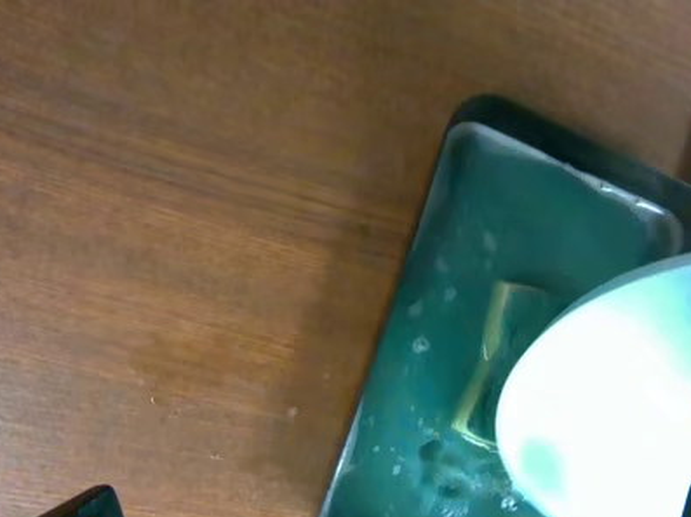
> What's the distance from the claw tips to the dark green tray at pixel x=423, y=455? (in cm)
Approximately 25 cm
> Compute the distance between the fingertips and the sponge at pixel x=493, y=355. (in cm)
Approximately 25 cm
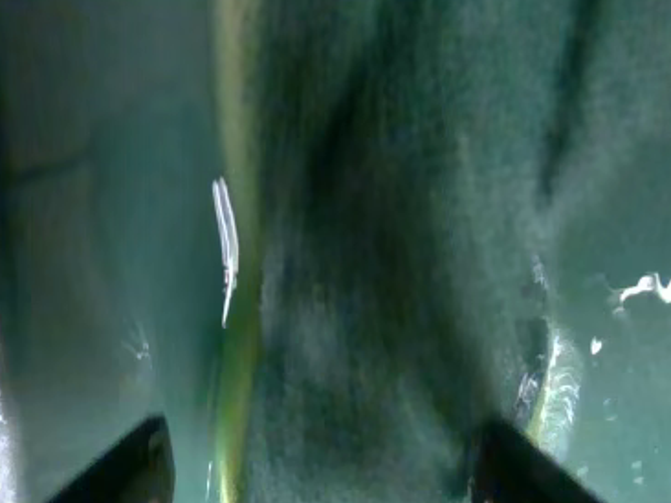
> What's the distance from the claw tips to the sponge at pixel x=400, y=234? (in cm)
Approximately 4 cm
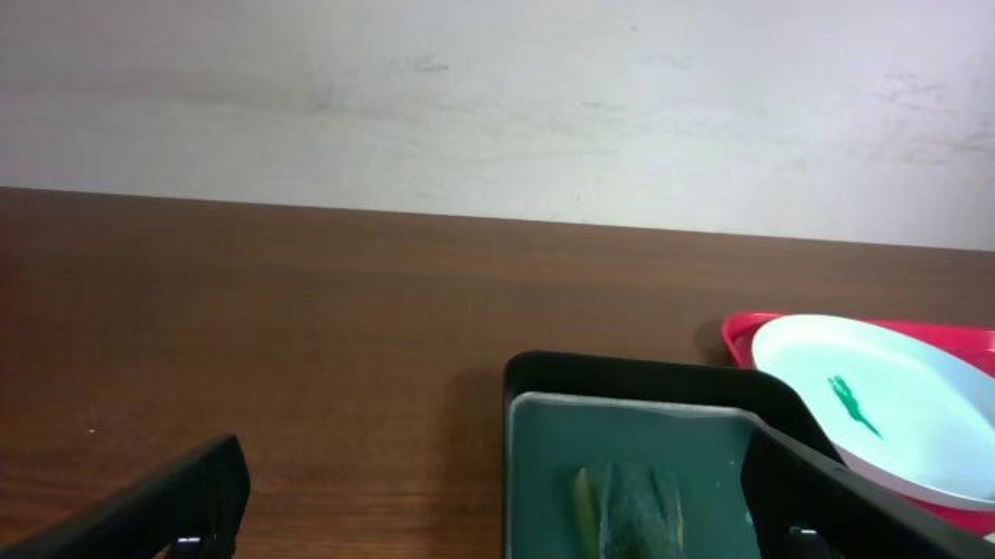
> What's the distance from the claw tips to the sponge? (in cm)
Approximately 21 cm
